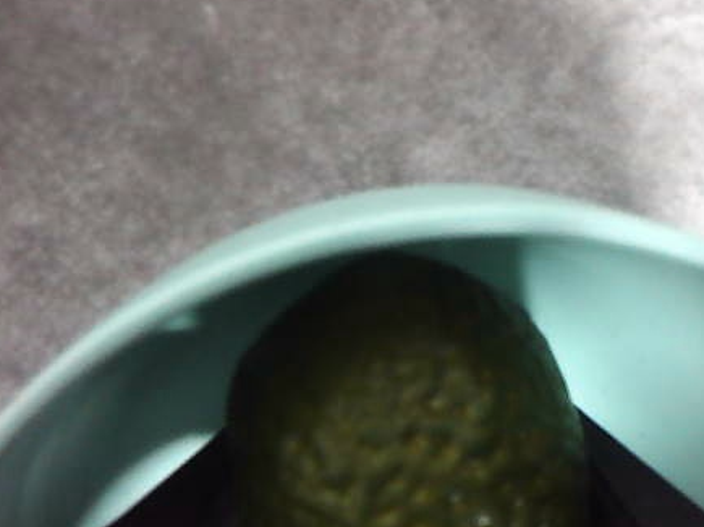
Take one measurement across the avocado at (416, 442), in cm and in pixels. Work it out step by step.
Real span ≈ 4.4 cm
Edge pixels: (225, 442), (583, 442)
Span in the image = 583 - 225 = 358 px
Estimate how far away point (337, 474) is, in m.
0.08
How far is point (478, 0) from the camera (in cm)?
11.8
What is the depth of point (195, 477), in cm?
9.5
